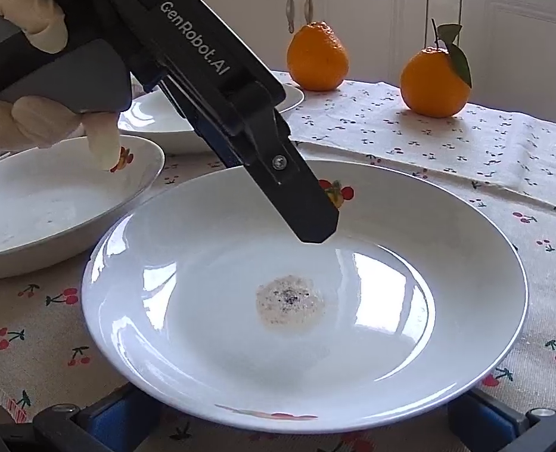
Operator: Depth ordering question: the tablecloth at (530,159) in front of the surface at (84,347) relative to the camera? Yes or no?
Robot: no
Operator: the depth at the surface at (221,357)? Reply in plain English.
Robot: In camera coordinates, the surface at (221,357) has a depth of 15.2 cm.
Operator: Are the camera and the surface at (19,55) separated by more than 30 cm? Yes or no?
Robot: no
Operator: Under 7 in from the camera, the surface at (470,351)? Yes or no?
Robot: yes
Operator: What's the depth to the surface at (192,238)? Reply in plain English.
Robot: The z-distance from the camera to the surface at (192,238) is 20.3 cm.
